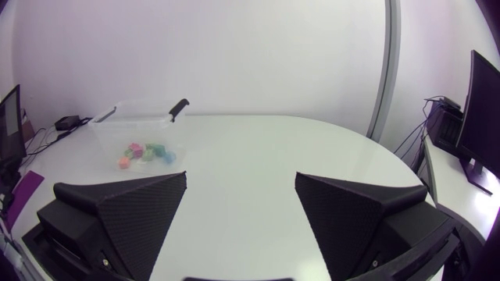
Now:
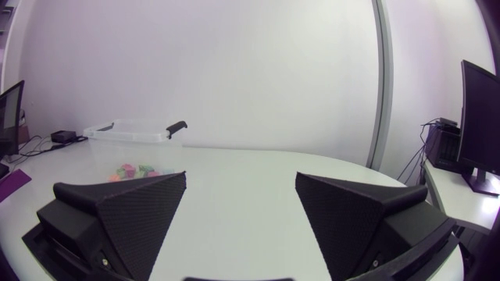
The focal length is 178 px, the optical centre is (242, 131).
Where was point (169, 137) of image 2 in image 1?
[172, 121]
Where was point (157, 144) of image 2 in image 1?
[161, 129]
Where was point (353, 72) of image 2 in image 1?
[357, 40]
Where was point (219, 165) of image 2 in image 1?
[223, 134]
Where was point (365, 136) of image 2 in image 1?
[367, 104]
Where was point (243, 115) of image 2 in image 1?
[244, 82]
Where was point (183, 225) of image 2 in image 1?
[192, 201]
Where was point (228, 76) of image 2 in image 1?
[227, 44]
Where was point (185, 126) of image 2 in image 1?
[187, 103]
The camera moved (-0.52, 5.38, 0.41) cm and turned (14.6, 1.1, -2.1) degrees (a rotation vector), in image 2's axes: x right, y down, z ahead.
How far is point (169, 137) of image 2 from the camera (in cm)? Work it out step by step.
Match in image 1: (172, 121)
Lens distortion: too large to triangulate
Depth ≈ 36.7 cm
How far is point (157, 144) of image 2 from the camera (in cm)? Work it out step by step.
Match in image 1: (161, 129)
Lens distortion: too large to triangulate
Depth ≈ 35.1 cm
